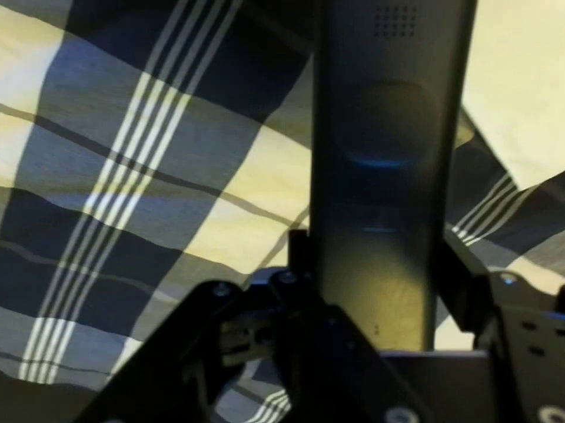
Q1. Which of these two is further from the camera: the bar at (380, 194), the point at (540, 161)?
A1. The point at (540, 161).

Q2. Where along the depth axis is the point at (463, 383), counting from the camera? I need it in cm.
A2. About 9 cm.

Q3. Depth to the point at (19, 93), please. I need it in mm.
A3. About 335 mm.

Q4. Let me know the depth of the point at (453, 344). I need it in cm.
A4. About 54 cm.

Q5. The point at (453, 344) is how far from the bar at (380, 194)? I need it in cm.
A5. About 47 cm.

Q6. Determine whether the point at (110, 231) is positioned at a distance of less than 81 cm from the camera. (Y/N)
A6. Y.

